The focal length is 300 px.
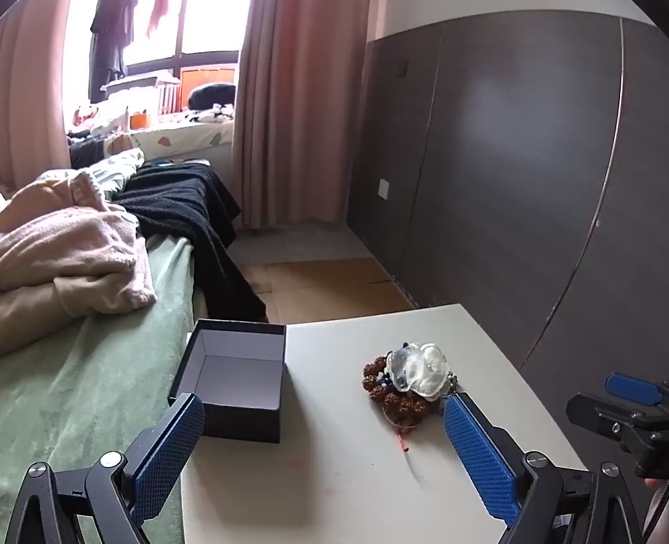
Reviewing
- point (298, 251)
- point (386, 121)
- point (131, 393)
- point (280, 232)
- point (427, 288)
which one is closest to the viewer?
point (131, 393)

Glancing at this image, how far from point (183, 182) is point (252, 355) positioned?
85.8 centimetres

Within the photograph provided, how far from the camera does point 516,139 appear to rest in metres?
0.672

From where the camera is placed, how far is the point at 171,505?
0.179 meters

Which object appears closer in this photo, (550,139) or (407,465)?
(407,465)

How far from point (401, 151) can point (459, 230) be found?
507mm

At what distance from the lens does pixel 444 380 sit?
0.292 m

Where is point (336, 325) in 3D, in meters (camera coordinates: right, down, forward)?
(0.003, 0.075, 0.421)

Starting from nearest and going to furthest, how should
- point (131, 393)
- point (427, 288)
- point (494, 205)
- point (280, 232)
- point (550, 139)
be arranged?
point (131, 393) < point (550, 139) < point (494, 205) < point (427, 288) < point (280, 232)

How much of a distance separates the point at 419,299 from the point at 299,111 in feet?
3.581

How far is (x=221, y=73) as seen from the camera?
6.030 feet

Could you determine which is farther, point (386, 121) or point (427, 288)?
point (386, 121)

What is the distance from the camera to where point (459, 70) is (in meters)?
0.819

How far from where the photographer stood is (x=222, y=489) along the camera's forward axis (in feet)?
0.665

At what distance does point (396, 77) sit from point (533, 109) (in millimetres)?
791

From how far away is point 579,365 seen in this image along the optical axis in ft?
1.699

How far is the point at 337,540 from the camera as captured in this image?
0.575ft

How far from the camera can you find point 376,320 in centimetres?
44.0

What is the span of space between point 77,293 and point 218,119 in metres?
1.405

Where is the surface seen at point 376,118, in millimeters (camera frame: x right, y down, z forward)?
(220, -794, 1408)

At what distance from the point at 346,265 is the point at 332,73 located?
1.020 meters

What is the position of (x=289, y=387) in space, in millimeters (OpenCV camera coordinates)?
(-51, 129, 320)

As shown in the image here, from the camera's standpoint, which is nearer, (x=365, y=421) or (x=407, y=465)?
(x=407, y=465)
